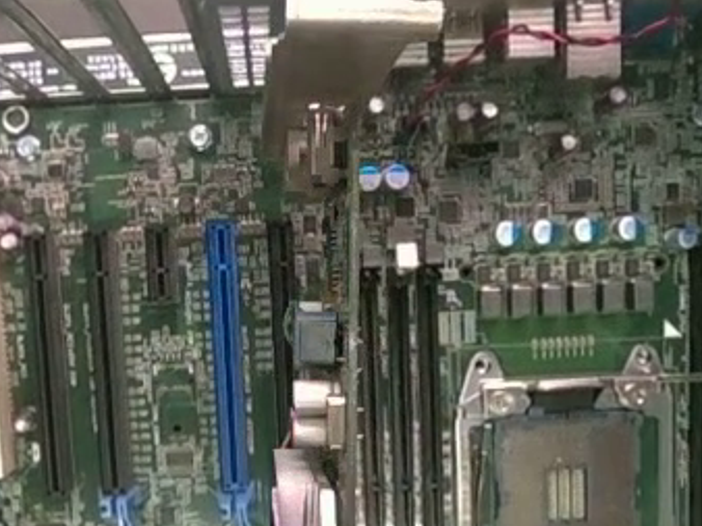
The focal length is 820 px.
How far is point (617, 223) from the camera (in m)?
0.271
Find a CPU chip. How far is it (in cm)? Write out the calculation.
Location: (565, 466)
Edge pixels: (497, 496), (636, 496)
Size in pixels = 636 - 497 = 139 px
Actual size ≈ 4.9 cm
Distance from the camera = focal length × actual size / size in pixels = 820 × 4.9 / 139 = 28.9 cm
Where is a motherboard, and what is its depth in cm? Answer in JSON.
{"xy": [551, 279], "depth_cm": 27.9}
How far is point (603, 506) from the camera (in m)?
0.285
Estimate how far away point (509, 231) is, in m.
0.270
